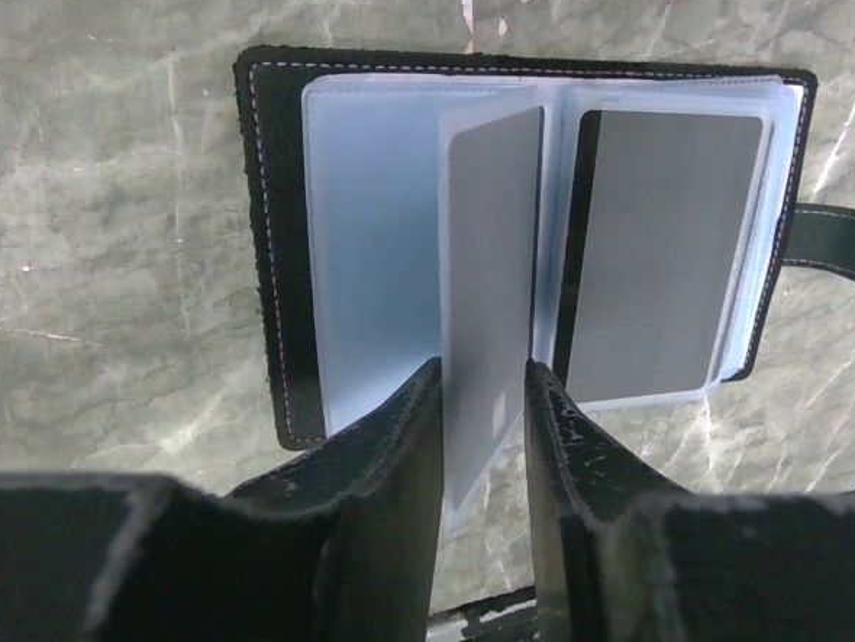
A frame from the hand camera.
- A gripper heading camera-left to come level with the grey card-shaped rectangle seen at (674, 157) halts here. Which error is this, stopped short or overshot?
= overshot
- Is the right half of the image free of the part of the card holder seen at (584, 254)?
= no
